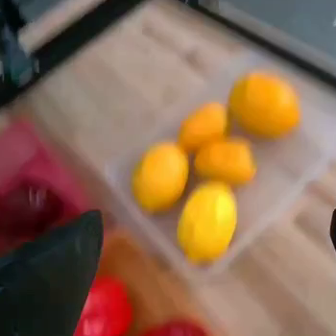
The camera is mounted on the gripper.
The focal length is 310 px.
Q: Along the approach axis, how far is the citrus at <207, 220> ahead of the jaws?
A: Roughly 194mm
